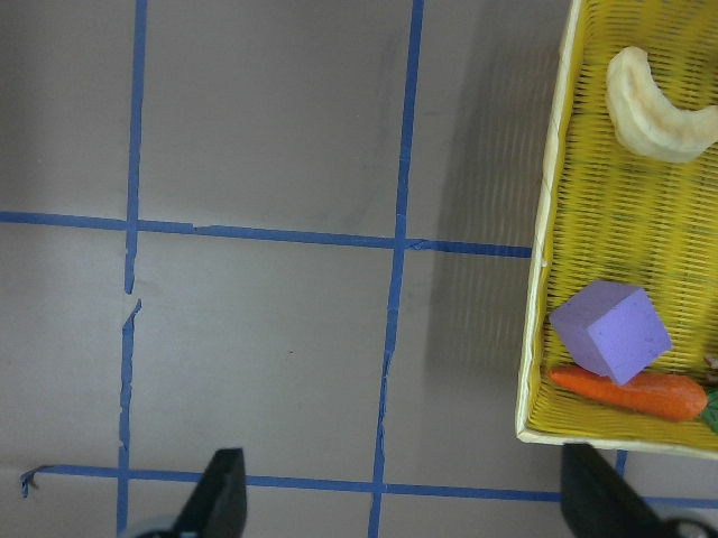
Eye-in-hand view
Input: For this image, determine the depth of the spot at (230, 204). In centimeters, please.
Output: I'd estimate 47.2 centimeters.
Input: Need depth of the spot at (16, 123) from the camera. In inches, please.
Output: The camera is 18.2 inches from the spot at (16, 123).
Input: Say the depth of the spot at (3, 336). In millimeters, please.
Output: 480 millimeters or so.
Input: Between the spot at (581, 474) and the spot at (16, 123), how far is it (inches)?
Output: Roughly 20.6 inches.
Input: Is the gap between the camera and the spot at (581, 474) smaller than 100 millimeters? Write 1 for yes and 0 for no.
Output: 0
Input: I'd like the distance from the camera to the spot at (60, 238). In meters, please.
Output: Estimated at 0.472 meters.
